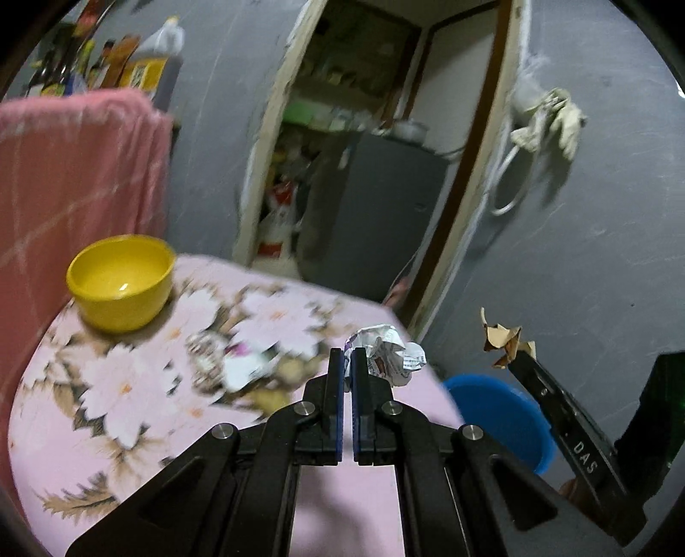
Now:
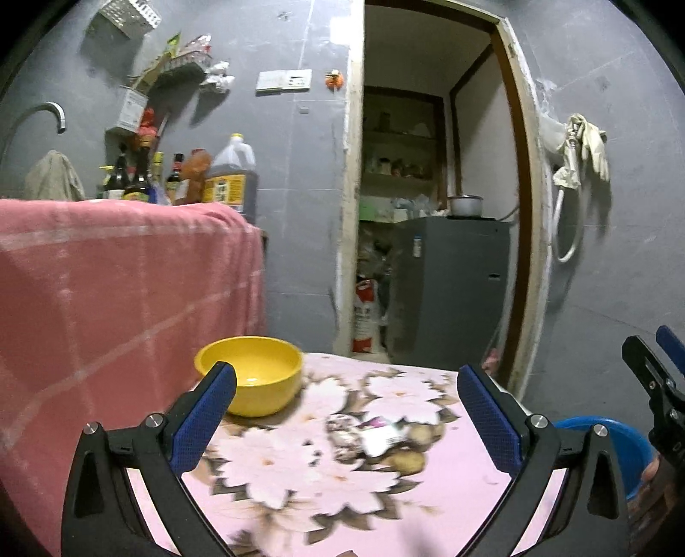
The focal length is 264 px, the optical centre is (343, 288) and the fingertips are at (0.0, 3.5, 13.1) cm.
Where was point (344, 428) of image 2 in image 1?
[206, 352]
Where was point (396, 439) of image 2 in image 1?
[260, 373]
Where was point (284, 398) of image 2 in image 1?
[151, 310]
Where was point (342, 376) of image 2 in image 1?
[219, 286]
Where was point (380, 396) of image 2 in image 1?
[253, 315]
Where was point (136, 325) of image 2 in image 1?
[5, 238]
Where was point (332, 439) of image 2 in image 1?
[194, 364]
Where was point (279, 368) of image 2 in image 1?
[150, 274]
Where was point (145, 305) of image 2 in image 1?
[17, 213]
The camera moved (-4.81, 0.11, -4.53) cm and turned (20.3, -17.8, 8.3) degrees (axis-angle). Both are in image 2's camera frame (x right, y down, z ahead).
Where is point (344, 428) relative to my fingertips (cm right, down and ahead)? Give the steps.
Same point in image 1: (206, 352)
Lens distortion: too large to triangulate
Depth ≈ 25.1 cm
Right of the camera ≈ 0.1 cm
Down from the camera ≈ 14.8 cm
Offset = (right, down, depth) − fingertips = (0.1, 14.8, 25.1) − (0.0, 3.5, 13.1) = (0.1, 11.3, 12.0) cm
Is that point where the fingertips would close? no
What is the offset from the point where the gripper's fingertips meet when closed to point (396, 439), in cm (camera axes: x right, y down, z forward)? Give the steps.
Same point in image 1: (260, 373)
Lens distortion: too large to triangulate
Depth ≈ 23.5 cm
Right of the camera ≈ 5.4 cm
Down from the camera ≈ 15.4 cm
Offset = (right, down, depth) − fingertips = (5.4, 15.4, 23.5) − (0.0, 3.5, 13.1) = (5.4, 11.9, 10.4) cm
Is that point where the fingertips would close? no
